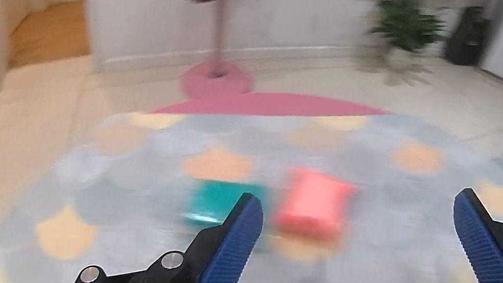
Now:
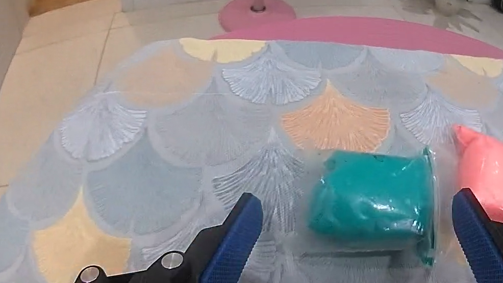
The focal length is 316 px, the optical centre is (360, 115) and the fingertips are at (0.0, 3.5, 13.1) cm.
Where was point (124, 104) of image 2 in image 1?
[101, 158]
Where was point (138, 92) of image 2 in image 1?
[112, 149]
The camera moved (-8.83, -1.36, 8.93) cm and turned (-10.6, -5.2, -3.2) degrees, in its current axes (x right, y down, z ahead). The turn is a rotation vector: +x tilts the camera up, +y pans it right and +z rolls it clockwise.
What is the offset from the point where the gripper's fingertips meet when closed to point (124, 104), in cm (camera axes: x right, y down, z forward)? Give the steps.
Same point in image 1: (101, 158)
Lens distortion: too large to triangulate
Estimated depth ≈ 14.0 cm
Right of the camera ≈ -13.2 cm
Down from the camera ≈ -0.6 cm
From the fingertips = (right, down, depth) - fingertips = (-13.2, -0.6, 14.0) - (0.0, 3.5, 13.1) = (-13.2, -4.1, 0.9) cm
Between the fingers? no
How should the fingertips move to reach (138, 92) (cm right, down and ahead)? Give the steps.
Same point in image 1: (112, 149)
Lens distortion: too large to triangulate
Estimated depth ≈ 14.7 cm
Right of the camera ≈ -12.6 cm
Down from the camera ≈ -1.3 cm
From the fingertips = (right, down, depth) - fingertips = (-12.6, -1.3, 14.7) - (0.0, 3.5, 13.1) = (-12.6, -4.8, 1.6) cm
Between the fingers? no
